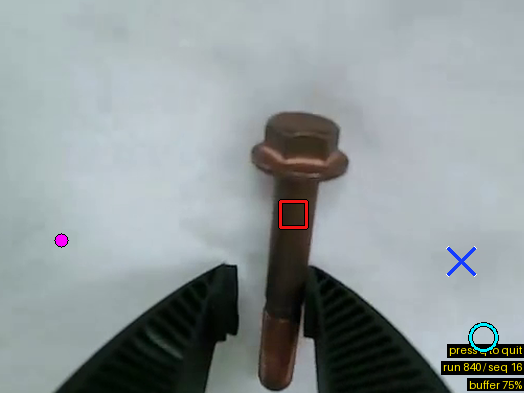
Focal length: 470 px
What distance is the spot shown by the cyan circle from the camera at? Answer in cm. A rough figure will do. 13
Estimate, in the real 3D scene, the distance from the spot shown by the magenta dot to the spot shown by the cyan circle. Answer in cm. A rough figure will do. 12
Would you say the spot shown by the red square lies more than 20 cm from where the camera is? no
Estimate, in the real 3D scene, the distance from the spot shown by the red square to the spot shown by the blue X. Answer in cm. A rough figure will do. 5
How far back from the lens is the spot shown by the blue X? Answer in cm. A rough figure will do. 12
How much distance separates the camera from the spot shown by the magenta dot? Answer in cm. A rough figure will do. 13
